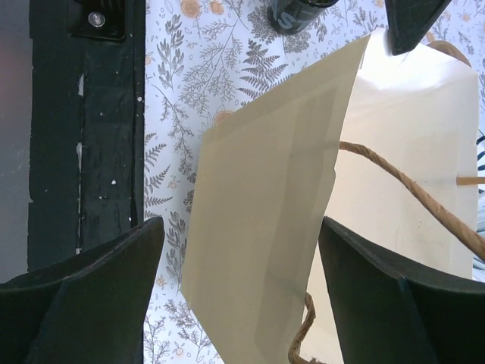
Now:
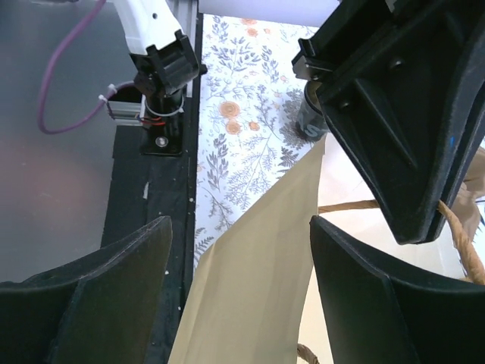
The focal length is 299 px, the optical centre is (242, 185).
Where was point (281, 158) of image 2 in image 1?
[247, 54]
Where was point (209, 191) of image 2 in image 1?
[160, 90]
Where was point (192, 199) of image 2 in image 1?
[141, 99]
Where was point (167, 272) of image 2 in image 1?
[114, 183]
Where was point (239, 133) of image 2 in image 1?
[197, 15]
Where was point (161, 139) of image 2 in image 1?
[95, 17]
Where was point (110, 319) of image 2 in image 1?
on the gripper
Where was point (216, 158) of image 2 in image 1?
[169, 48]
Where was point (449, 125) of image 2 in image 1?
moved
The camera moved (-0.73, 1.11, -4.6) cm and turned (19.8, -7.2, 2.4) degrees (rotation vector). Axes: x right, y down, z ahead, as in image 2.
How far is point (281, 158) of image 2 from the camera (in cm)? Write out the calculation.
Same point in image 1: (247, 54)
Lens distortion: small
Corrected for the turn = (247, 54) rotated by (-19.8, 7.2, -2.4) degrees = (280, 163)
Disparity in y = 163 - 158 = 5 px, too small to triangulate
Estimated depth ≈ 52.8 cm
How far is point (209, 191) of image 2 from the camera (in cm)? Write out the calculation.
Same point in image 1: (160, 90)
Lens distortion: small
Corrected for the turn = (160, 90) rotated by (-19.8, 7.2, -2.4) degrees = (201, 200)
Disparity in y = 200 - 191 = 9 px, too small to triangulate
Estimated depth ≈ 48.3 cm
